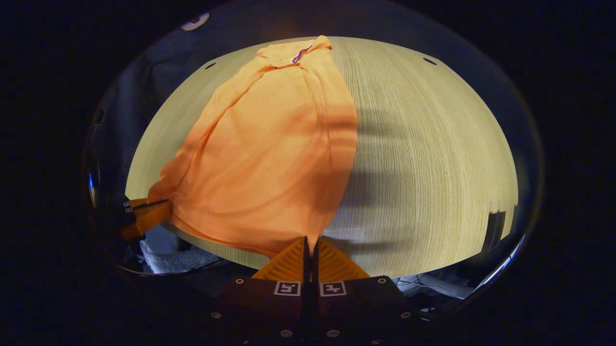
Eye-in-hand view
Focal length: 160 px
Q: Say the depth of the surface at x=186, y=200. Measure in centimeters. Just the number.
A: 16.0
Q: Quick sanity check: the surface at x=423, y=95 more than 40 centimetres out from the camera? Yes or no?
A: No
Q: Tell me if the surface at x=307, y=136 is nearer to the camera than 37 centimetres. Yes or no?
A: Yes
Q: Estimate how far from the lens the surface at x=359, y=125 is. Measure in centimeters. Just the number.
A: 16.5
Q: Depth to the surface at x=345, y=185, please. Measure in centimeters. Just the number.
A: 14.5
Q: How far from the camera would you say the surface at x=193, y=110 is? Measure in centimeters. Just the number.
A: 23.8
